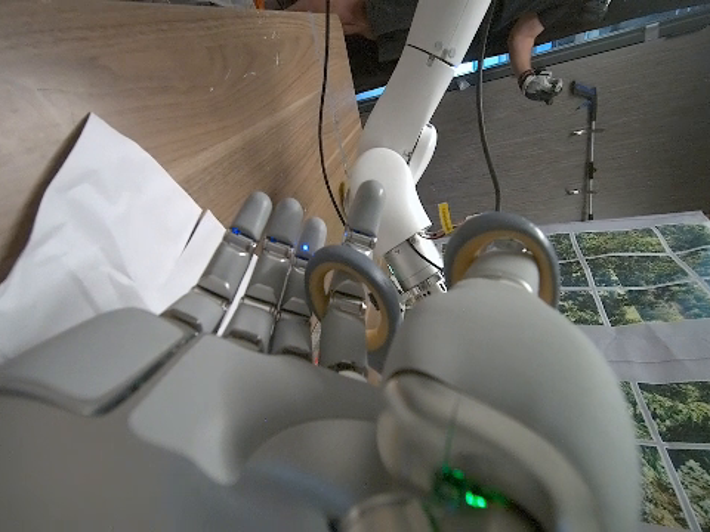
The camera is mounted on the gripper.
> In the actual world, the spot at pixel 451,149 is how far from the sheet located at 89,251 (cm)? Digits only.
205.5
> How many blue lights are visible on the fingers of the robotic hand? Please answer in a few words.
Three blue lights.
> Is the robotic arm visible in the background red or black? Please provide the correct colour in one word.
White
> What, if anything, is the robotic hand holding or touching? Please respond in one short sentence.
The hand has a grey ring with a tan inner surface around one finger and another around its thumb.
